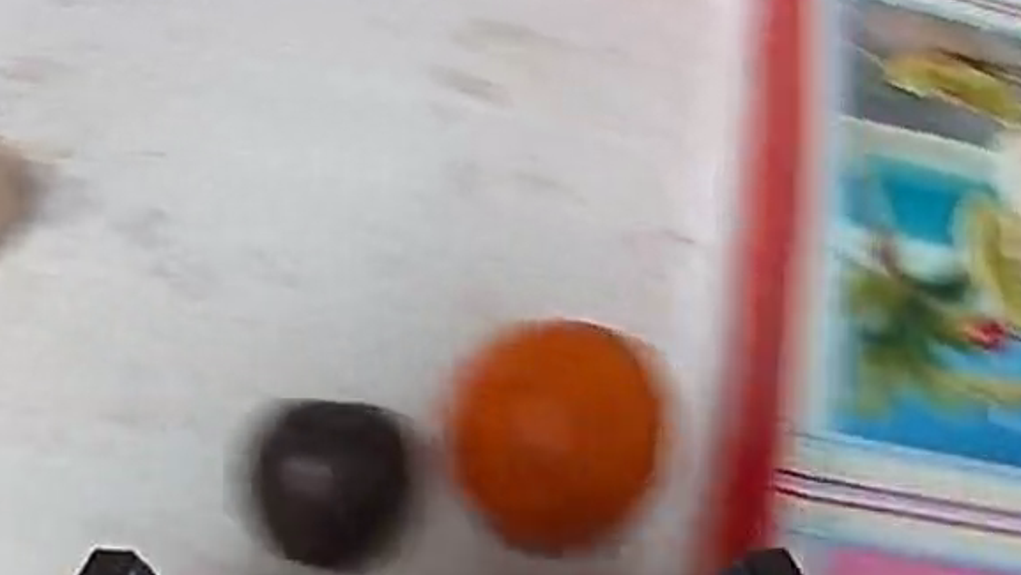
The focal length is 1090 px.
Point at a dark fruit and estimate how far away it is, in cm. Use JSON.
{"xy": [337, 460], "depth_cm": 15.8}
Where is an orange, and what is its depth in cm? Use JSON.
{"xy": [552, 406], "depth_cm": 15.8}
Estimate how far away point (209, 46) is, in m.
0.23
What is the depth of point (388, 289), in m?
0.20
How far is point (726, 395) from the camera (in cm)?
18.3
